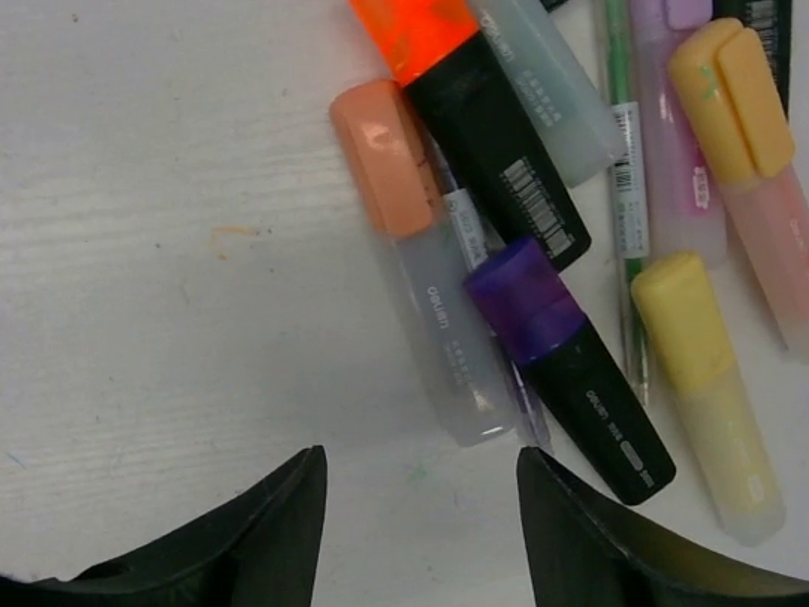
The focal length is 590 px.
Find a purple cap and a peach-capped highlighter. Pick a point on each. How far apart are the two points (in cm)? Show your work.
Purple cap: at (519, 292), depth ~ 17.8 cm
Peach-capped highlighter: at (721, 75), depth ~ 16.3 cm
Gap in the image plane ~ 8.0 cm
Depth gap = 17.8 - 16.3 = 1.5 cm
Total distance = sqrt(gap in the image plane**2 + depth gap**2) = sqrt(8.0**2 + 1.5**2) = 8.1 cm
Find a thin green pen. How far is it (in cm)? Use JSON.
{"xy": [628, 183], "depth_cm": 18.7}
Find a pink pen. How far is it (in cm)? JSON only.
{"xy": [688, 220], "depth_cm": 18.8}
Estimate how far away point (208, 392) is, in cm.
19.8
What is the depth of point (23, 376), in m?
0.191
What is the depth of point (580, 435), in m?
0.200
